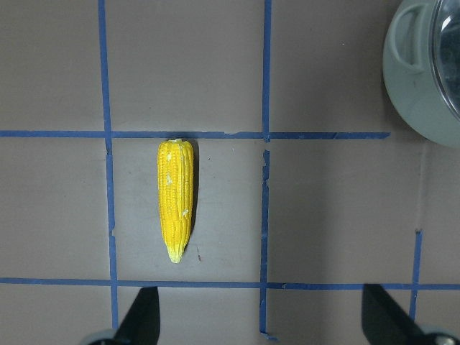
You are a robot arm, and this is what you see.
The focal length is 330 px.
<question>After exchanging the two side halves of this picture, would the right half contain the lid?
a. yes b. no</question>
<answer>b</answer>
<question>In which direction, right or left, would the lid travel across the frame if it were brought toward the middle?
a. left b. right</question>
<answer>a</answer>
<question>If I slice the image with a vertical cut through the gripper, which piece, left or right, would not contain the corn?
a. left b. right</question>
<answer>b</answer>
